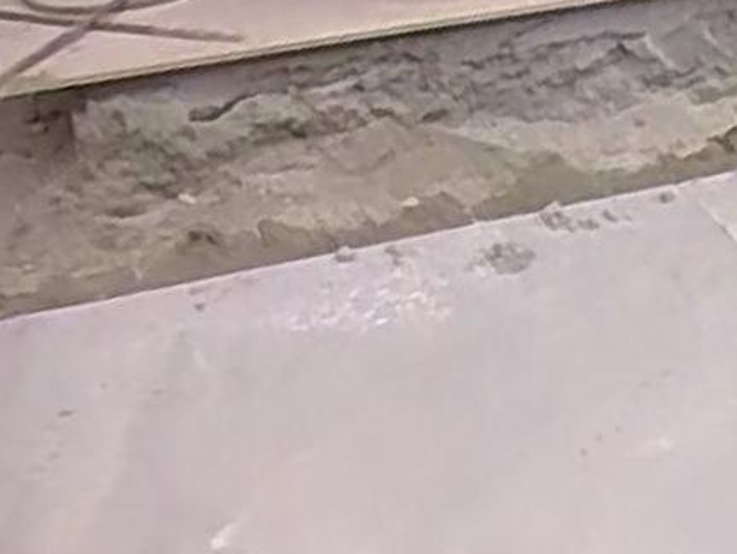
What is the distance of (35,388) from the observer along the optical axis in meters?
0.904

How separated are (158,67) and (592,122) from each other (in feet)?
1.440

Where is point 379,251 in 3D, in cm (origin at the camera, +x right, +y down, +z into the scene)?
(0.9, -2.0, 102.3)

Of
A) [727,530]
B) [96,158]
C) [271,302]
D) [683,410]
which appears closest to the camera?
[727,530]

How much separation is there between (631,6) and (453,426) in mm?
570

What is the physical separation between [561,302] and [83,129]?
433 mm

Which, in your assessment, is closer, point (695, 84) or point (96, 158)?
point (96, 158)

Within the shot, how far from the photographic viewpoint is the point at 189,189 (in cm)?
116.6

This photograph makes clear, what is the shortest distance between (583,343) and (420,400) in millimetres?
135

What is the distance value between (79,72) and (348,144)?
251 millimetres

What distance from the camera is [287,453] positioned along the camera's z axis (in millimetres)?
839

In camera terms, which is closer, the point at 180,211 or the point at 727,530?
the point at 727,530

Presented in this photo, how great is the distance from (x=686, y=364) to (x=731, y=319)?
0.065 m

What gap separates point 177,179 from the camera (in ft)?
3.802

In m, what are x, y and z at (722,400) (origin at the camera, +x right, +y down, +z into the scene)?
(0.238, 0.083, 0.874)

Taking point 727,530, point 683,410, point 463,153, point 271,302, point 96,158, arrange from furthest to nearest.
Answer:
1. point 463,153
2. point 96,158
3. point 271,302
4. point 683,410
5. point 727,530

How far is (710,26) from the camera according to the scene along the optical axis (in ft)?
4.224

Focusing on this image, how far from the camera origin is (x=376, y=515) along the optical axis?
793 millimetres

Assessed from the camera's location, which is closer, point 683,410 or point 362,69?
point 683,410

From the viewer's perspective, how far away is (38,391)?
0.902 metres

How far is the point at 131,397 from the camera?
896 mm

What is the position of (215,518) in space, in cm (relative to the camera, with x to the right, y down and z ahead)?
(-9.1, 14.3, 79.5)

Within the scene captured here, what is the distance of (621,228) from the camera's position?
41.63 inches
